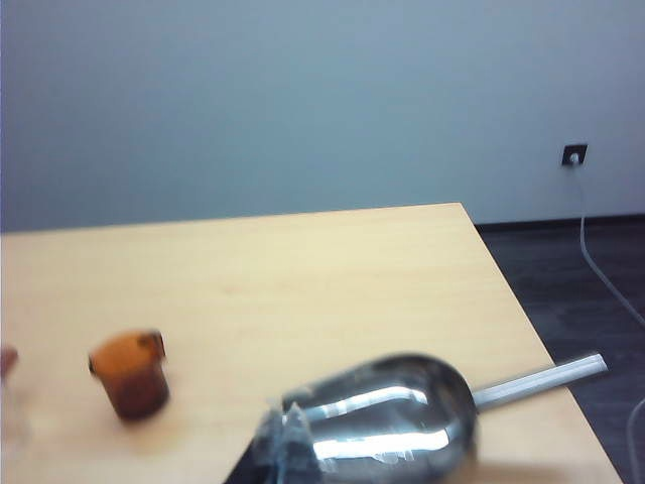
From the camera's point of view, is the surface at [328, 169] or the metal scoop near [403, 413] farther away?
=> The surface at [328, 169].
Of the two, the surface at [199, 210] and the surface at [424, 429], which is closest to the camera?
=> The surface at [424, 429].
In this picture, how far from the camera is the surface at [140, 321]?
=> 545 millimetres.
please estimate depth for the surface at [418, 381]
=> 387 millimetres.
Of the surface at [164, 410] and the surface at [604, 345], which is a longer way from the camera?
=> The surface at [604, 345].
